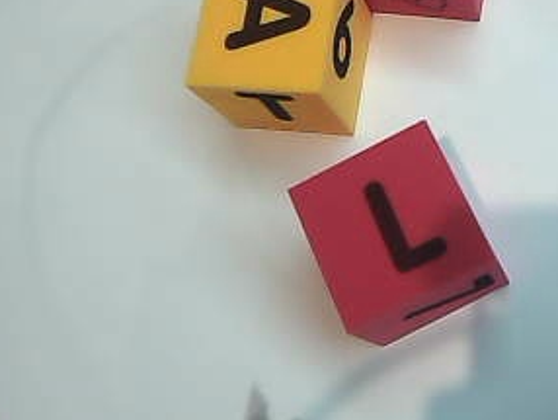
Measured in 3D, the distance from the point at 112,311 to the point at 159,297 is 0.02m.
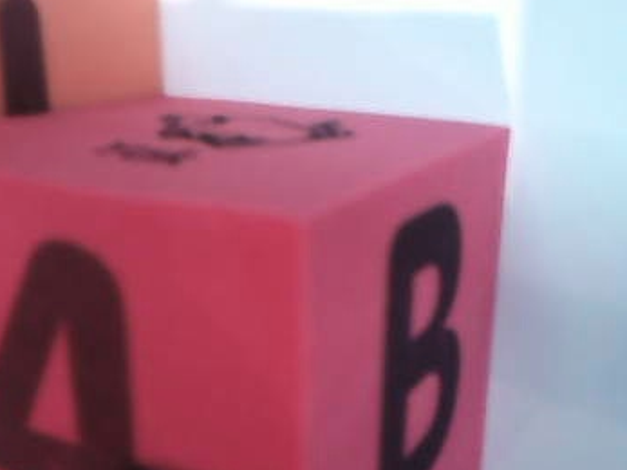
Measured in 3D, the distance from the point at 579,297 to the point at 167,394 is 0.06m.
